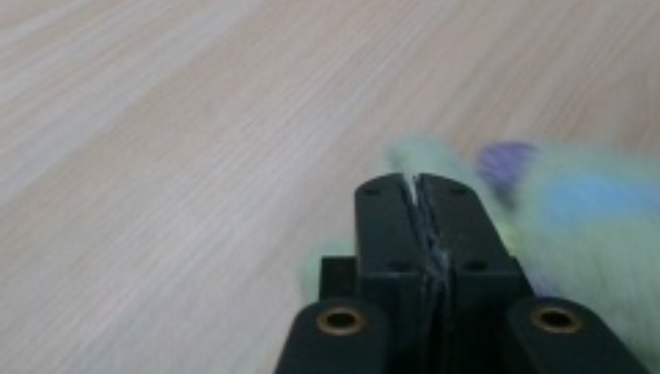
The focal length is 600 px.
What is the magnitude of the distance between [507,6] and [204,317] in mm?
168

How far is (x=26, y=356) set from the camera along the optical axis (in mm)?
144

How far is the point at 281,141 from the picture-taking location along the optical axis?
18.7 centimetres

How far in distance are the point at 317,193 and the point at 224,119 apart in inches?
1.50

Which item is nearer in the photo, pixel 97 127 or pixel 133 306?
pixel 133 306

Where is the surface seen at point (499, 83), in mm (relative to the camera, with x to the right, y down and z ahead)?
(61, -37, 213)

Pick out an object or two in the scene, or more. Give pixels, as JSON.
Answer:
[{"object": "cloth", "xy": [633, 246]}]

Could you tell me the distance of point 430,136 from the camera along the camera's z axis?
19.6 centimetres

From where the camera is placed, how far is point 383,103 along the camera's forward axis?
20.1cm

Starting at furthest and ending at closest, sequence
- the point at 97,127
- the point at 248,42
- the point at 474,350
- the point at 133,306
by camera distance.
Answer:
the point at 248,42 > the point at 97,127 > the point at 133,306 > the point at 474,350

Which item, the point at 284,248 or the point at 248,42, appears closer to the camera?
the point at 284,248

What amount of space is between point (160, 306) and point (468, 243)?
97mm

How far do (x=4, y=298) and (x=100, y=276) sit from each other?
2.2 cm

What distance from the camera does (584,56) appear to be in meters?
0.23

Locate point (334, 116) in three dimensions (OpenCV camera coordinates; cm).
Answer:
(0.2, -2.3, 19.5)

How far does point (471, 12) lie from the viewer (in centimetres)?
23.1

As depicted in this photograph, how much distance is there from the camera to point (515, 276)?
0.08 metres

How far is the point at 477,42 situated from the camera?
222 mm
